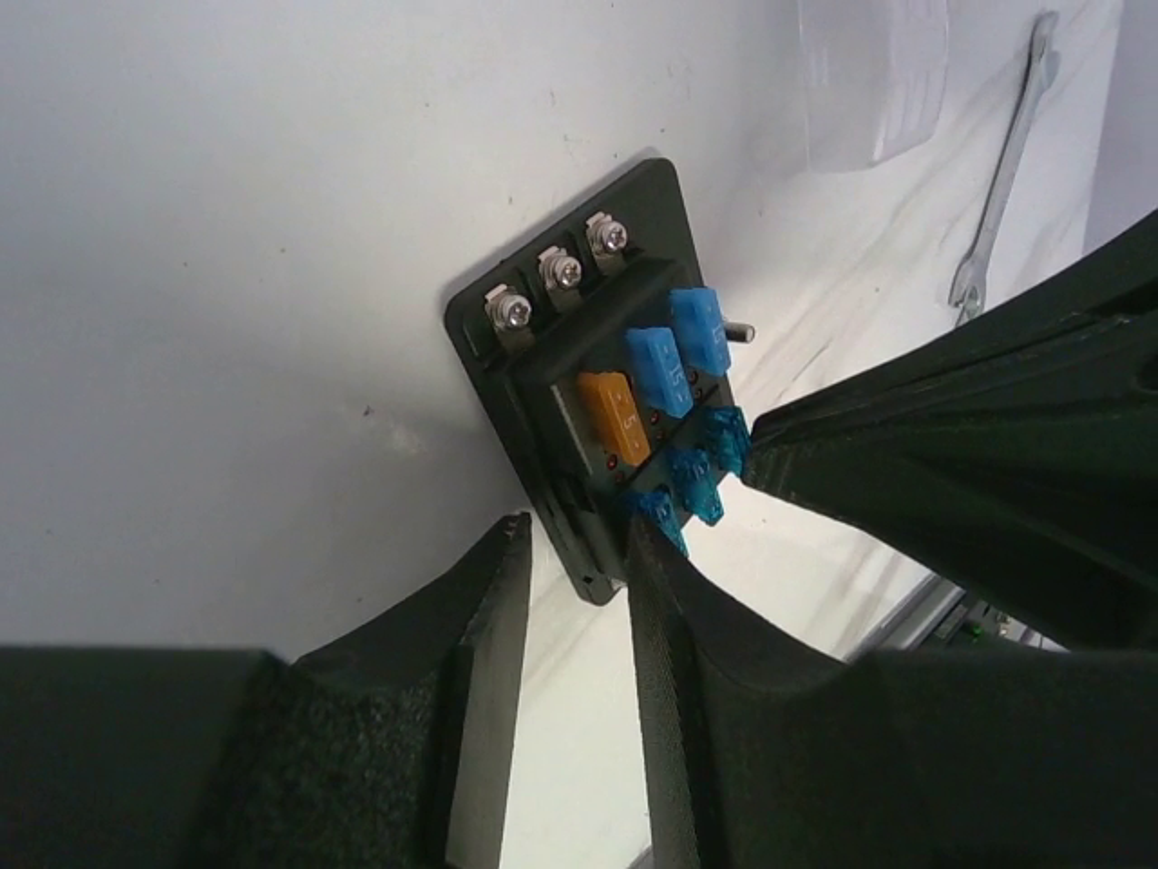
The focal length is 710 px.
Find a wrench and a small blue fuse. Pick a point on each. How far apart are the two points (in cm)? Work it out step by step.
Wrench: pixel (967, 294), depth: about 33.3 cm
Small blue fuse: pixel (730, 442), depth: about 16.1 cm
Difference across the image: about 16.5 cm
Depth difference = 33.3 - 16.1 = 17.2 cm
Total distance = sqrt(difference across the image^2 + depth difference^2) = sqrt(16.5^2 + 17.2^2) = 23.8 cm
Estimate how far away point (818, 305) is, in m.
0.237
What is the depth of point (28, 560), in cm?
9.3
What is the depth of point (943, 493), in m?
0.139
